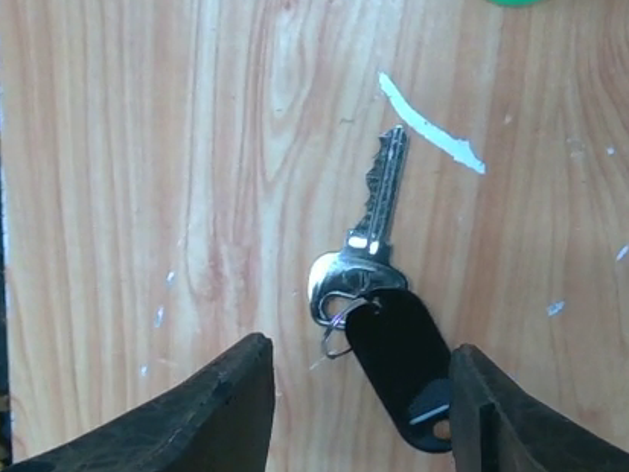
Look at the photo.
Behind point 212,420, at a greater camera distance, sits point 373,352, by 2.5 inches.
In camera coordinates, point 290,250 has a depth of 6.7 inches.
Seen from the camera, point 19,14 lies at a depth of 6.8 inches.
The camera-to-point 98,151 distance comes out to 6.9 inches.
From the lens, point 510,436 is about 3.3 inches away.
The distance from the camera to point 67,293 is 7.2 inches.
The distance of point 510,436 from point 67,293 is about 5.4 inches.
